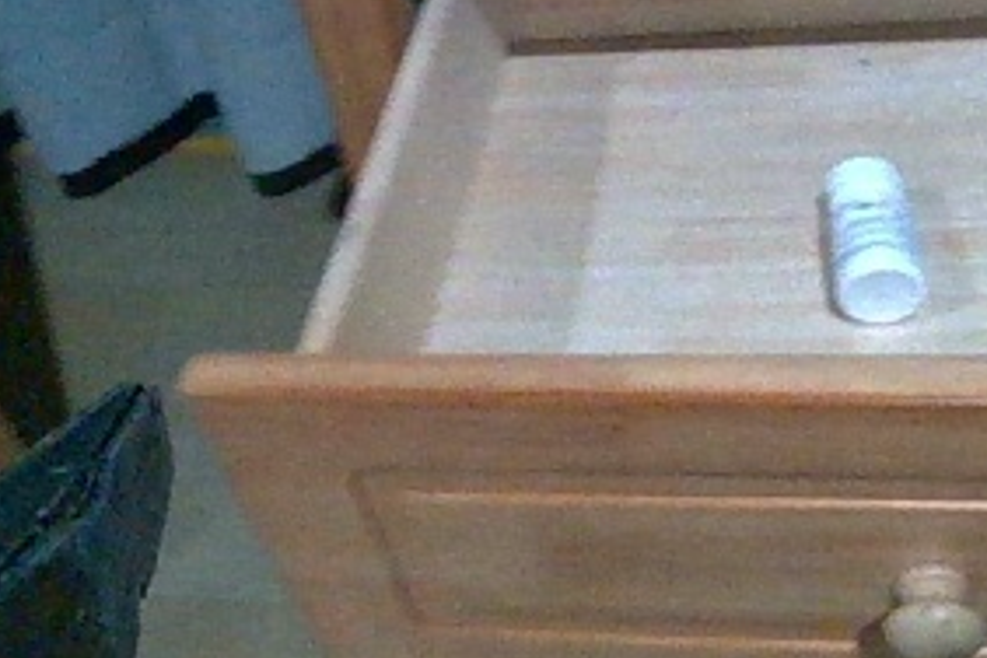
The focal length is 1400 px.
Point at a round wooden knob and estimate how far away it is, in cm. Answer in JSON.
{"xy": [932, 631], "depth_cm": 35.0}
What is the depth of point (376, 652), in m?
0.420
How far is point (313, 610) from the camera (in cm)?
41.0
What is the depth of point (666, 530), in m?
0.364
